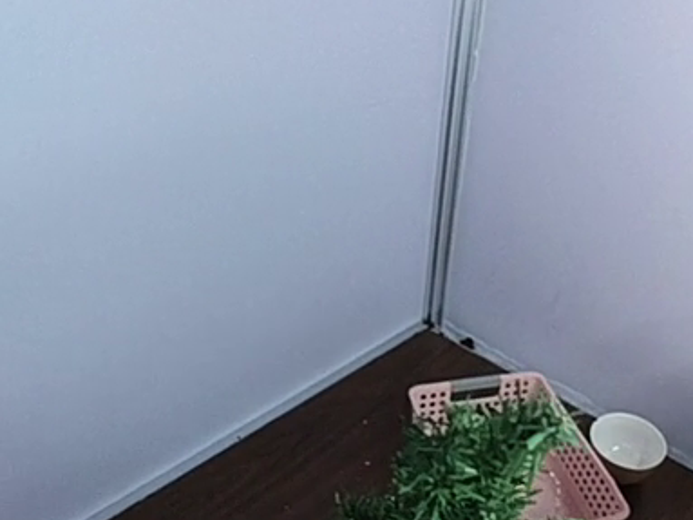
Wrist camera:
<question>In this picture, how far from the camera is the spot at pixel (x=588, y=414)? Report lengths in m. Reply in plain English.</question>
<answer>0.944 m.</answer>
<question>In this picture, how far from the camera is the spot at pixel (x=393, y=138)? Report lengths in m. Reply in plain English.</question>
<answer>0.937 m.</answer>
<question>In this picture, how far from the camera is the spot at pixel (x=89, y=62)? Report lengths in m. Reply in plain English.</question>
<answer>0.570 m.</answer>
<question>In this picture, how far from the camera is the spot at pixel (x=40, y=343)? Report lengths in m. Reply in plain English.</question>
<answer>0.630 m.</answer>
